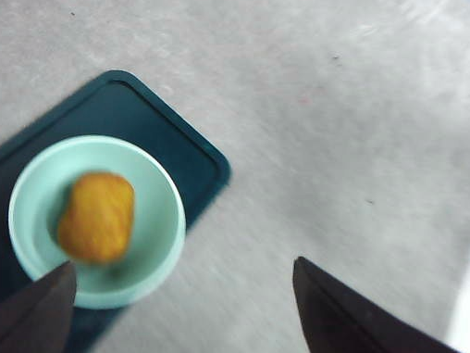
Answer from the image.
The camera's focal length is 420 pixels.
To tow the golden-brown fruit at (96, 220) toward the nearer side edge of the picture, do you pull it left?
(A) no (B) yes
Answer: B
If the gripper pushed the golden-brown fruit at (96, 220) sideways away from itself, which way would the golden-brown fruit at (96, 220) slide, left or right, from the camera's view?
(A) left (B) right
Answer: A
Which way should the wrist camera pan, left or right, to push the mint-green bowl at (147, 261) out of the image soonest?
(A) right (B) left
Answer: A
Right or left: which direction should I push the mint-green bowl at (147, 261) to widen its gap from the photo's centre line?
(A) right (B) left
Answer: B
